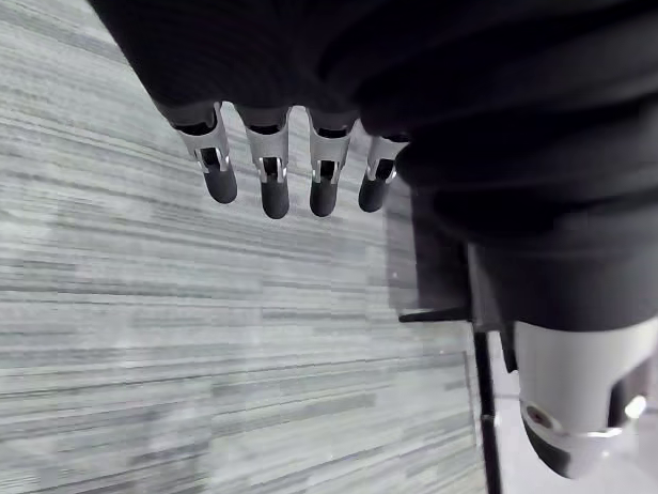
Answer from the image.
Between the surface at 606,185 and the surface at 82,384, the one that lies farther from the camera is the surface at 82,384.
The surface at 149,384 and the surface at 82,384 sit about 9 cm from each other.
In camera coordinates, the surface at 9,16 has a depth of 52 cm.
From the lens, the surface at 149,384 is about 52 cm away.
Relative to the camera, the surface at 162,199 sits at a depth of 60 cm.
